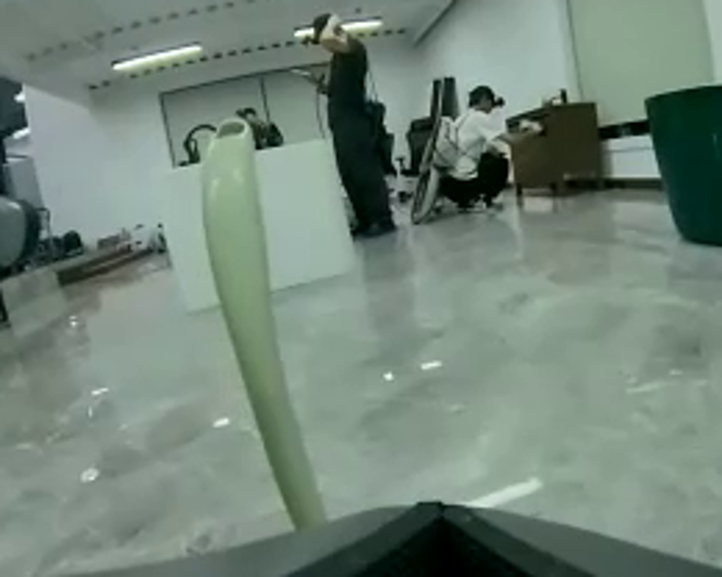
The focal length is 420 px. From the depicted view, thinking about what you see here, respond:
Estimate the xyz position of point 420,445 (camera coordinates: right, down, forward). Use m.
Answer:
(0.079, 0.220, 0.560)

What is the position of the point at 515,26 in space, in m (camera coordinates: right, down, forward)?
(1.543, -2.851, 3.878)

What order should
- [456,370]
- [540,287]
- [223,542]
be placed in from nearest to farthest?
[223,542] → [456,370] → [540,287]

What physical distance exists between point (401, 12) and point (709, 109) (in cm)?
562.8

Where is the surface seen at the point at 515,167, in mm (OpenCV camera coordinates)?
(1411, -1151, 3660)

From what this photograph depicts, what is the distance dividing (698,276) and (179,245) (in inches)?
71.03

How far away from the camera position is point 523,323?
87.5cm

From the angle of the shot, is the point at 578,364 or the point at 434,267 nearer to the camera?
the point at 578,364

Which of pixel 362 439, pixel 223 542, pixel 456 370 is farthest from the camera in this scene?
pixel 456 370

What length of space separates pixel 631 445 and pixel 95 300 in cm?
326.2

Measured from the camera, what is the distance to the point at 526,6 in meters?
3.596

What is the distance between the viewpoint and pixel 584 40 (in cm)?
308.7

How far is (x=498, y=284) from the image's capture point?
47.02 inches

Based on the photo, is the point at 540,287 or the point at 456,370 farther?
the point at 540,287

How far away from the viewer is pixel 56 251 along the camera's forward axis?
5.821 metres

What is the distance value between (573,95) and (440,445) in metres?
3.908

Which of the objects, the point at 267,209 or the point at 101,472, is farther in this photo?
the point at 267,209

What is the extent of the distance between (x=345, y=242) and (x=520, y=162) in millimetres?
2509

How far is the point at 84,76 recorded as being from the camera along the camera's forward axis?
16.621ft

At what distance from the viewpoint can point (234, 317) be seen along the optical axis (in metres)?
0.164

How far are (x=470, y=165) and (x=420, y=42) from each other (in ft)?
14.974

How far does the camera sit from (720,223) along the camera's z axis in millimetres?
1022

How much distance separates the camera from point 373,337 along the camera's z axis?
101.1 cm
